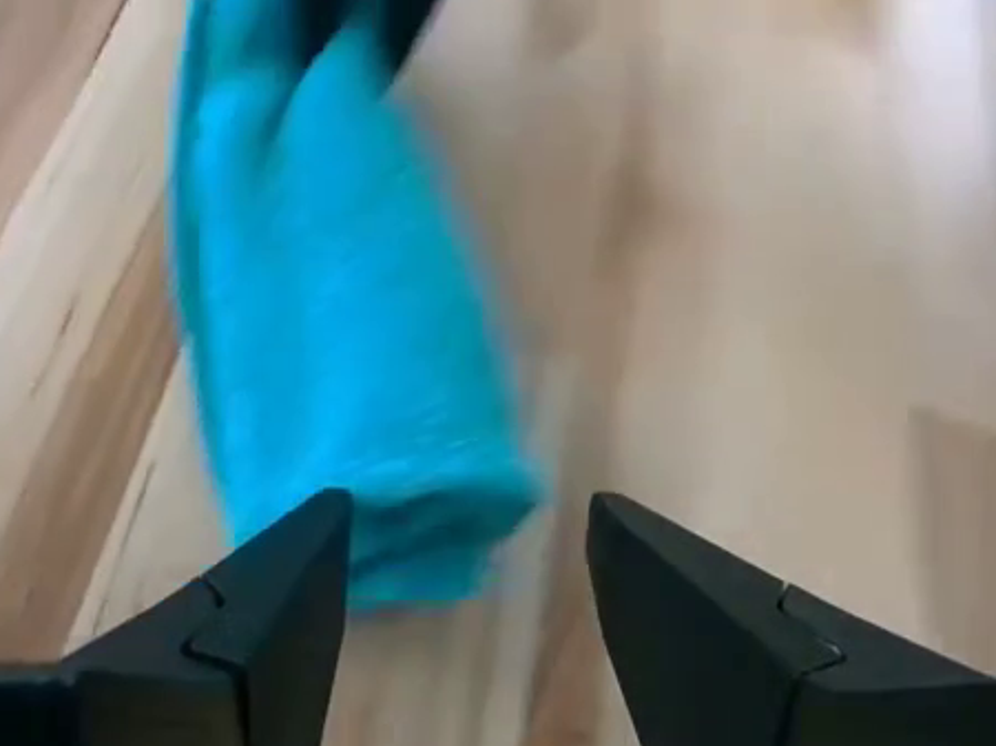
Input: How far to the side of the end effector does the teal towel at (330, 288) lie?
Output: 2.7cm left
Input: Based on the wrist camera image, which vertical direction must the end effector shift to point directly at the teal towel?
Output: up
